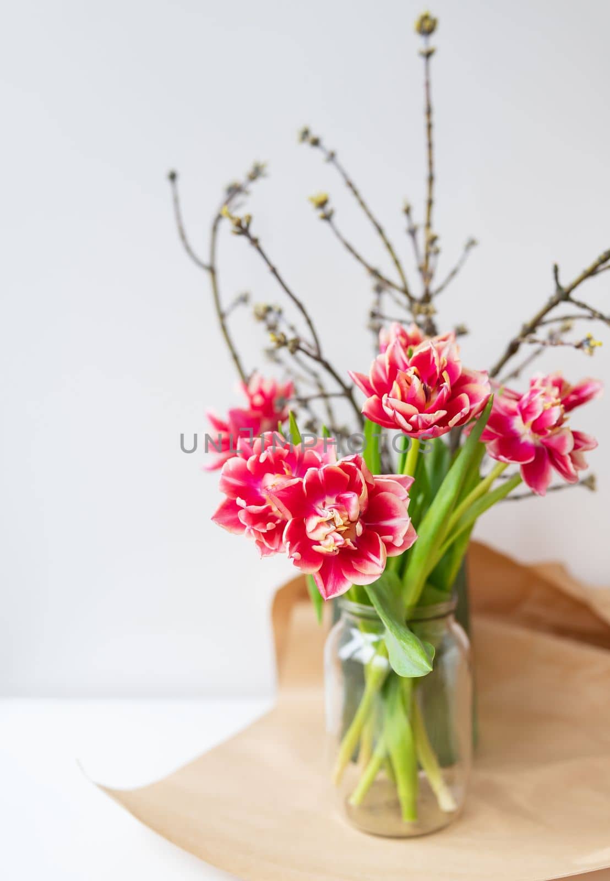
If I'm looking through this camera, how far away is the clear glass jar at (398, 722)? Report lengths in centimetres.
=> roughly 83.1 centimetres
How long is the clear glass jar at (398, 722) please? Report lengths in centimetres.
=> roughly 16.9 centimetres
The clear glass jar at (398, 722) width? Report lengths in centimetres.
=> roughly 10.4 centimetres
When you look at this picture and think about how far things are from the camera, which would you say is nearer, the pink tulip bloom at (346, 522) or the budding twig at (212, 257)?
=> the pink tulip bloom
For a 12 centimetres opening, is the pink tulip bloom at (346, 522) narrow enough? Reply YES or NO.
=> YES
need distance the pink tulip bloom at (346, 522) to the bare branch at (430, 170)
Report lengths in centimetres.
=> roughly 31.0 centimetres
